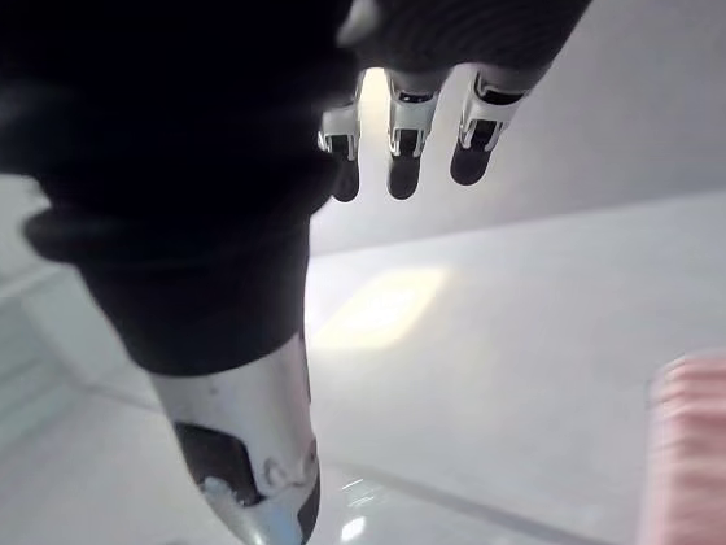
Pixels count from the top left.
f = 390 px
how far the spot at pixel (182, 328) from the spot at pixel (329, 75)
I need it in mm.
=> Approx. 43 mm.
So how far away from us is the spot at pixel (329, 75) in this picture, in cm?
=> Approx. 5.3 cm.
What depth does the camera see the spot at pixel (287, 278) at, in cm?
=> Approx. 6.4 cm.
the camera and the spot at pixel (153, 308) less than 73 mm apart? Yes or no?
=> Yes.
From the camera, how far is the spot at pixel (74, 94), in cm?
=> Approx. 4.1 cm.
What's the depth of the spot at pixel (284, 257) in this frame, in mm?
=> Approx. 62 mm.
